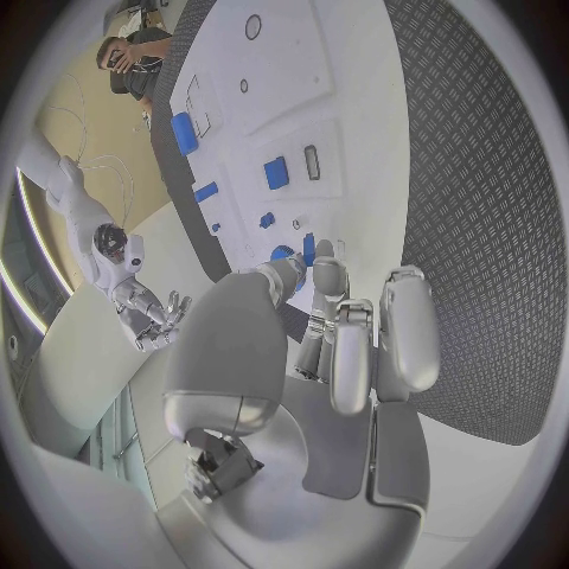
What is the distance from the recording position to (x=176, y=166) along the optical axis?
1.114 feet

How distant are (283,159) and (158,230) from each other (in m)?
1.536

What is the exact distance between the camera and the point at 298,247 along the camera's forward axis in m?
0.202

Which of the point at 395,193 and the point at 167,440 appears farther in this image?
the point at 167,440

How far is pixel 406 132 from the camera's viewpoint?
2.64 inches

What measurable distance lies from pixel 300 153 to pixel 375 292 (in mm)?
131

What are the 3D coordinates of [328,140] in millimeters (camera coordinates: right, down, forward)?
(32, -89, 101)

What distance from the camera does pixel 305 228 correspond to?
0.578 feet

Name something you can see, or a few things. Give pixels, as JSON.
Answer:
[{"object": "board", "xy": [356, 107]}, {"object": "peg", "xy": [308, 249]}]

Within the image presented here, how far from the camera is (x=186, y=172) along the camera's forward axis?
0.315 meters

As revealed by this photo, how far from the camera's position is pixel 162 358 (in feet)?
3.944

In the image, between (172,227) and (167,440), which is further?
(172,227)

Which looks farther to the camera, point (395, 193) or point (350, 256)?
point (350, 256)

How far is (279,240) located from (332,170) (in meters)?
0.120

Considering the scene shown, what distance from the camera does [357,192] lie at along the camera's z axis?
4.52 inches

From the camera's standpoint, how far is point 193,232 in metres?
0.523

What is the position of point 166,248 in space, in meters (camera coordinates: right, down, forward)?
(-1.107, -0.283, 1.225)

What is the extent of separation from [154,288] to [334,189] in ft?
5.504
